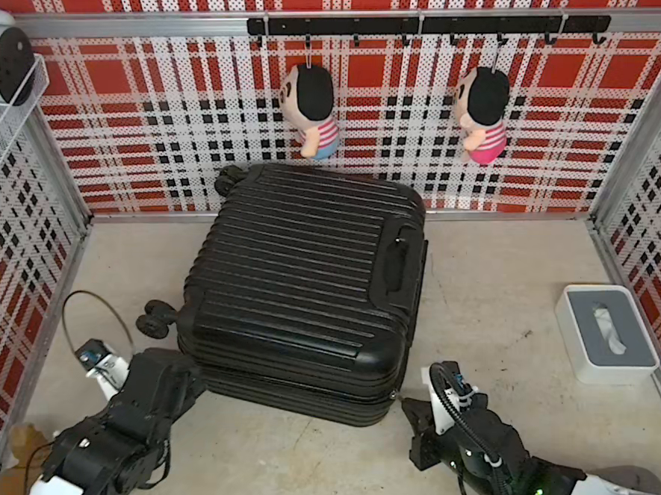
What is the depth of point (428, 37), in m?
0.965
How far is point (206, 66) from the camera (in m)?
1.003
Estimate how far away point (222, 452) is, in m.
0.899
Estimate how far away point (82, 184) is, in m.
1.205
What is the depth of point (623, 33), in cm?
95.4
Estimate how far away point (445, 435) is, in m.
0.724
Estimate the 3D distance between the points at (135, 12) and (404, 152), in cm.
58.7
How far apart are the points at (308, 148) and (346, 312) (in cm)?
34.0
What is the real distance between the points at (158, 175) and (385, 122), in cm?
50.7
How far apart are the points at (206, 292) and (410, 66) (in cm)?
56.5
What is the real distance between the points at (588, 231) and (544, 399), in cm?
46.1
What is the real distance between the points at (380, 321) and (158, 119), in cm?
62.4
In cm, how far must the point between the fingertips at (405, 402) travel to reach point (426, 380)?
9.2
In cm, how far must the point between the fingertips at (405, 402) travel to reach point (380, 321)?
13.1
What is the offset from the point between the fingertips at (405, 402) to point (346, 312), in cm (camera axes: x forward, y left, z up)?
-0.9, 9.0, 13.8
